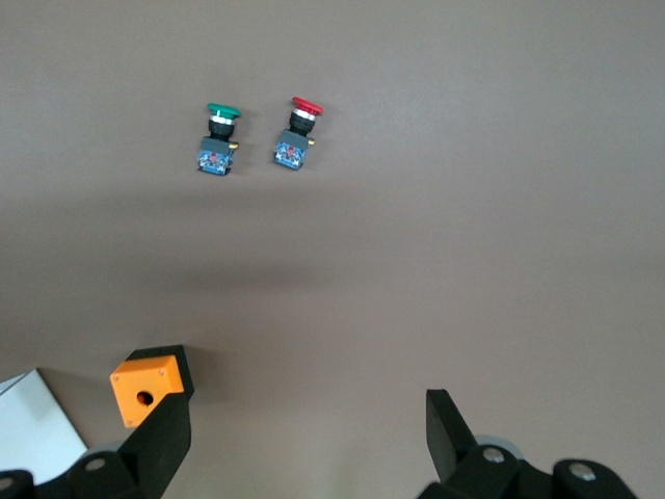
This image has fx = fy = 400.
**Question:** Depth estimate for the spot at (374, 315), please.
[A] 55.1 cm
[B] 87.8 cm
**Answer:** A

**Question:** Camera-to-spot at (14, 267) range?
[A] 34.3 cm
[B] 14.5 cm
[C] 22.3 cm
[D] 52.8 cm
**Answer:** D

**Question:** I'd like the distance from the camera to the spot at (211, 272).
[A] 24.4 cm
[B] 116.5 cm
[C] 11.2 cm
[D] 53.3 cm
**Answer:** D

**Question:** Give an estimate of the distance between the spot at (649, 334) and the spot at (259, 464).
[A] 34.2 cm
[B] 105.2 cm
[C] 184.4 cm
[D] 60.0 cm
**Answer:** D

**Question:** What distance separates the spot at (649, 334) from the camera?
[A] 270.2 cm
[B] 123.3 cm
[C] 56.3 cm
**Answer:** C

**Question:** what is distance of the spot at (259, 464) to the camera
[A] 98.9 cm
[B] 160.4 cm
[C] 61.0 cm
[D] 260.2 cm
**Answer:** C

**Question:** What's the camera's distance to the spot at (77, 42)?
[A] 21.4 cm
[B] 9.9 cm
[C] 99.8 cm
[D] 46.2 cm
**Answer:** D

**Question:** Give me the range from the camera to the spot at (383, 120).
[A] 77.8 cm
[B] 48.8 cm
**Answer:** B

